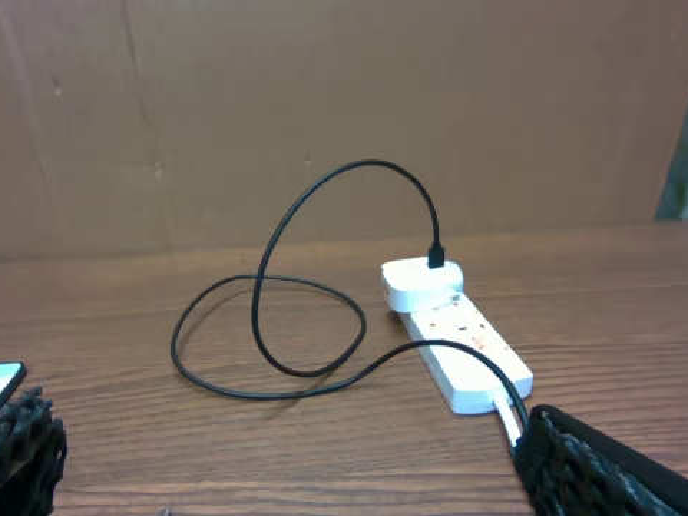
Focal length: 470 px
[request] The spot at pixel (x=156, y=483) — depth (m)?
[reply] Roughly 0.290 m from the viewpoint.
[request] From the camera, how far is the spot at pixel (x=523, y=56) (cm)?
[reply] The camera is 56.1 cm from the spot at pixel (x=523, y=56).
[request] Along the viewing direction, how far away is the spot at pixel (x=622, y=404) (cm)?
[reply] Approximately 35.4 cm.
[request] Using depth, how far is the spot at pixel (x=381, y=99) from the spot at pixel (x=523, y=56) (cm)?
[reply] The distance is about 17.0 cm.
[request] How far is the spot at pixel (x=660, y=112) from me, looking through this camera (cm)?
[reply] Looks like 60.6 cm.
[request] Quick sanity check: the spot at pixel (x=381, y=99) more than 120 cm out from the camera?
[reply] no
